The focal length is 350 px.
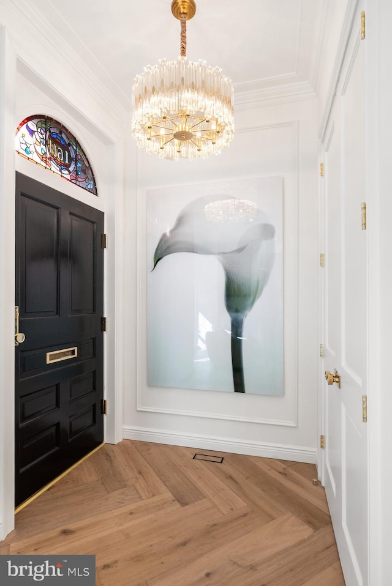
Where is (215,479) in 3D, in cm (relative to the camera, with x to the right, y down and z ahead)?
(13, 131, 246)

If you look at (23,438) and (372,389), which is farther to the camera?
(23,438)

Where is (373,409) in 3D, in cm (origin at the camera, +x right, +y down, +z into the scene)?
(54, 36, 107)

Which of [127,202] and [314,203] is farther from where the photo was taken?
[127,202]

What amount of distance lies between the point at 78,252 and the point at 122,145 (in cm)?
115

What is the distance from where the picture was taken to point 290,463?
2.71 m

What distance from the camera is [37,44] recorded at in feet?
7.06

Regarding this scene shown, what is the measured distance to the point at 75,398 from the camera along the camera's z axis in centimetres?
268

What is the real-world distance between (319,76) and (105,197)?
191cm

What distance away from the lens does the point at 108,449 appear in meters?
2.95

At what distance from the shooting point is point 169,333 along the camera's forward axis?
3.06m

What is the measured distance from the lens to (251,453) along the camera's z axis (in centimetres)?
285

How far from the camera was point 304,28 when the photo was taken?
220 centimetres

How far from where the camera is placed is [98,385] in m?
3.01

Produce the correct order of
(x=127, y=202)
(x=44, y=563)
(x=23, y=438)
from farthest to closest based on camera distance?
(x=127, y=202) > (x=23, y=438) > (x=44, y=563)

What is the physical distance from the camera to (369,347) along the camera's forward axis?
1.08 meters

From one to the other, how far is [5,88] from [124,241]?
1523 millimetres

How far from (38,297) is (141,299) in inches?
40.4

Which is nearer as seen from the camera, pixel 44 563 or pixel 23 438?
pixel 44 563

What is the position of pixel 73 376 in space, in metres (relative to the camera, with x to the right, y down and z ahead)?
(-0.93, 0.63, 2.67)

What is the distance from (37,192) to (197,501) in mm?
2201

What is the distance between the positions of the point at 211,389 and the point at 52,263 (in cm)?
159

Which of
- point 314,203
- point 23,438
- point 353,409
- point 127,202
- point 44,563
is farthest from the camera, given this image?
point 127,202
